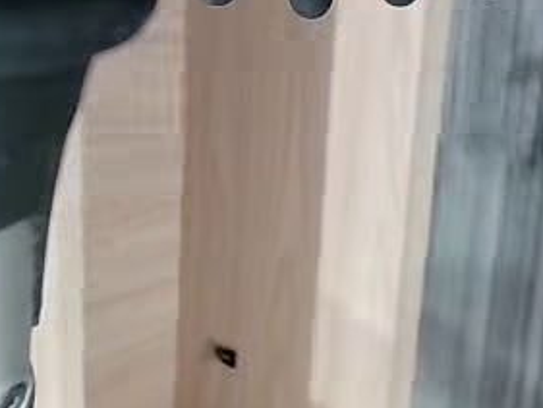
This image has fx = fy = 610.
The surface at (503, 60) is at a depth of 61.3 centimetres.
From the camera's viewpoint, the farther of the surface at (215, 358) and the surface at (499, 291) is the surface at (215, 358).
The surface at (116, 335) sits 74.9 centimetres from the camera.
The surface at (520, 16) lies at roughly 59.4 centimetres from the camera.
